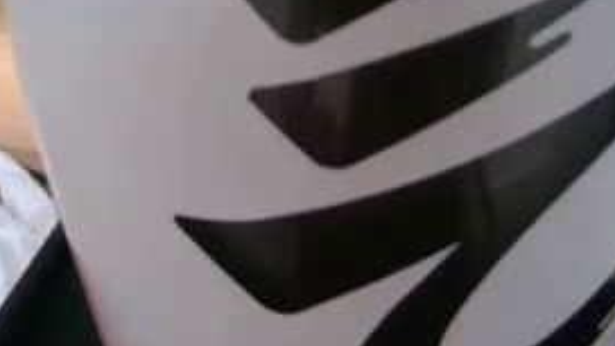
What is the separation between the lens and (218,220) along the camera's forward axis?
2.43 inches

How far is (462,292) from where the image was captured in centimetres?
6.5

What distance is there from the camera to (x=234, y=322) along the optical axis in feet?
0.219

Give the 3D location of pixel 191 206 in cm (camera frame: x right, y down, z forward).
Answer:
(-1.0, 0.3, 6.2)

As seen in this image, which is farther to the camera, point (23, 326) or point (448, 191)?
point (23, 326)

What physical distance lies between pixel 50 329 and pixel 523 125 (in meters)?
0.061

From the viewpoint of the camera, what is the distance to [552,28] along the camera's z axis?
5.5 cm

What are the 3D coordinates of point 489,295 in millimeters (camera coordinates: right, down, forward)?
(16, 11, 65)

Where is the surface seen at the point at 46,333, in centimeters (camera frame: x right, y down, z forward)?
(-3.1, 1.9, 8.8)

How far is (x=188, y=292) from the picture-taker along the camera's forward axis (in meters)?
0.067

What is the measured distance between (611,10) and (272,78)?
0.025m

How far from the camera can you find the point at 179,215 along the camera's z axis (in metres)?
0.063

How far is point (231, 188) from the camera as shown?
0.196ft

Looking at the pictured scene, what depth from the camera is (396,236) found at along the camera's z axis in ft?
0.200

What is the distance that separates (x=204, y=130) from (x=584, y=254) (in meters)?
0.035

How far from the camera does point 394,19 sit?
2.07 inches

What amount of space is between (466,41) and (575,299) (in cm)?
2.9

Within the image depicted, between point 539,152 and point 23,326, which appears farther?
point 23,326
